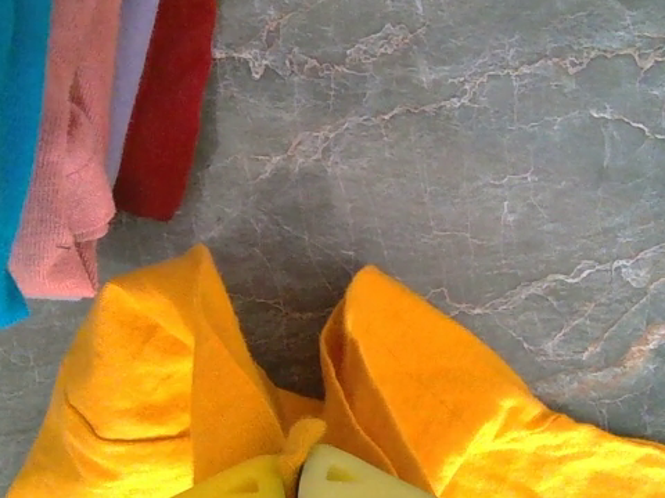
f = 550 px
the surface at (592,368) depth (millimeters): 193
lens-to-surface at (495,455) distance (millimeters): 183
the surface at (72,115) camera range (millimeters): 104
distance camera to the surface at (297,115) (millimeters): 177
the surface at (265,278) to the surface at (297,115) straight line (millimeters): 54
